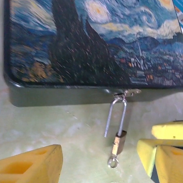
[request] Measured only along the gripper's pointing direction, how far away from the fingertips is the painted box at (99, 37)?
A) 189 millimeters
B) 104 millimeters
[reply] B) 104 millimeters
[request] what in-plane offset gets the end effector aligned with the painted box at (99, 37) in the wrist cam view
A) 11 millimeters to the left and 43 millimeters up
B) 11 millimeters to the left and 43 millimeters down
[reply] A) 11 millimeters to the left and 43 millimeters up
